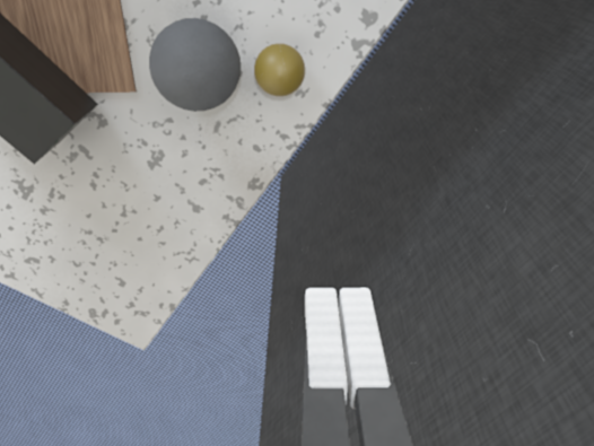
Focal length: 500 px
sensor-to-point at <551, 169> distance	39.0 centimeters
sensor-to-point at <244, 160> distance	44.5 centimeters
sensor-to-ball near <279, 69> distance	36.6 centimeters
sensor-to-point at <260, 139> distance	43.5 centimeters
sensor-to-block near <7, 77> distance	35.6 centimeters
